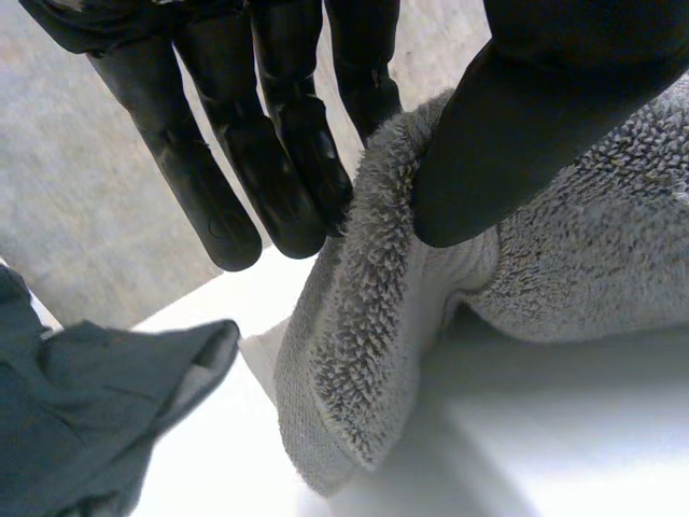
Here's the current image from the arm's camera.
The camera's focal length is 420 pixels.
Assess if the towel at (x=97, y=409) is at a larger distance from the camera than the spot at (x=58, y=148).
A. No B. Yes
A
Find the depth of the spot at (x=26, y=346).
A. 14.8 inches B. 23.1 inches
A
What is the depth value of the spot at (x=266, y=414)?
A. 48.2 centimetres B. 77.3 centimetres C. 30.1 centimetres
C
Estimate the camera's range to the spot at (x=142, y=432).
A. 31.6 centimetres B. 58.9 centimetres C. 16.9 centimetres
A
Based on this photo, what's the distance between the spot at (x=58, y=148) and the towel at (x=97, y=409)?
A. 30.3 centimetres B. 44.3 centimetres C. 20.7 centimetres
B
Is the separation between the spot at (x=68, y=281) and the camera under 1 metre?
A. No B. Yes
B
